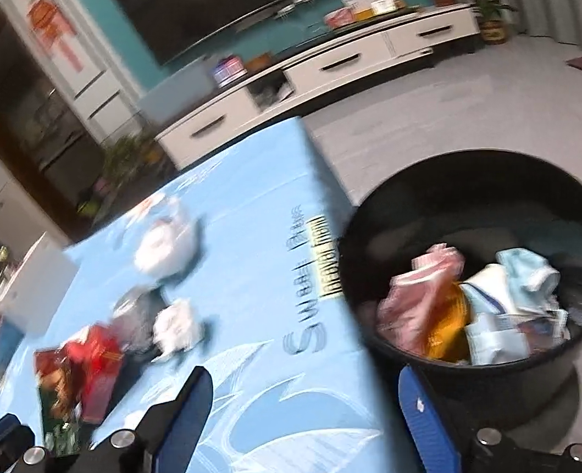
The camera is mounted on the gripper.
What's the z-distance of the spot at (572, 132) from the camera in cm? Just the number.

83.2

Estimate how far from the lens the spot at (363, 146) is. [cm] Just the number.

134.5

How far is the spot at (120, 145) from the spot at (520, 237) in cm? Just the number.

227.6

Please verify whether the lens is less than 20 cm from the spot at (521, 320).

no

